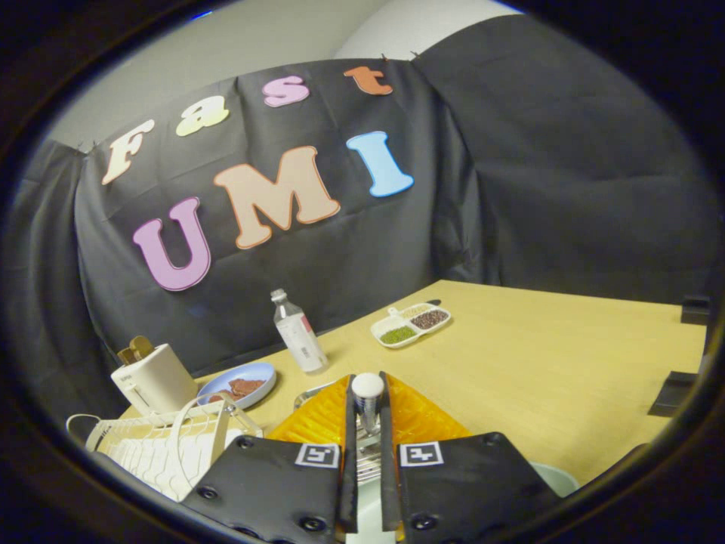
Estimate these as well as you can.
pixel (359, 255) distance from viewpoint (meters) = 0.889
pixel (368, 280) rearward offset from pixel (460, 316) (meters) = 0.374
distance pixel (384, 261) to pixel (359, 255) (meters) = 0.093
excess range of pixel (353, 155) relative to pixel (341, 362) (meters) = 0.398
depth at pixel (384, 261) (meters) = 0.898
